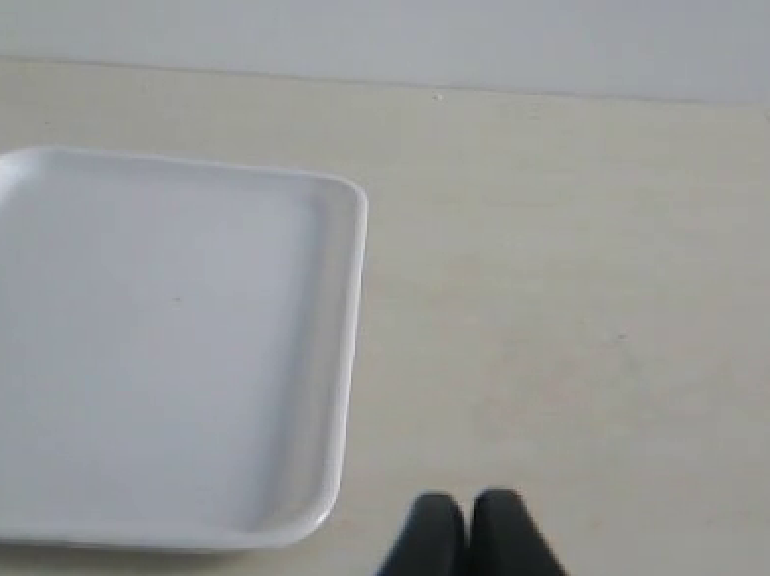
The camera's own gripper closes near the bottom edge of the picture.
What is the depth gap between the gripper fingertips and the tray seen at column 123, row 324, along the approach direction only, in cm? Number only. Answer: 28.1
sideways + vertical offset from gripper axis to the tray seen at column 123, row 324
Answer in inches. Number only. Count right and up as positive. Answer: -5.7, -3.1
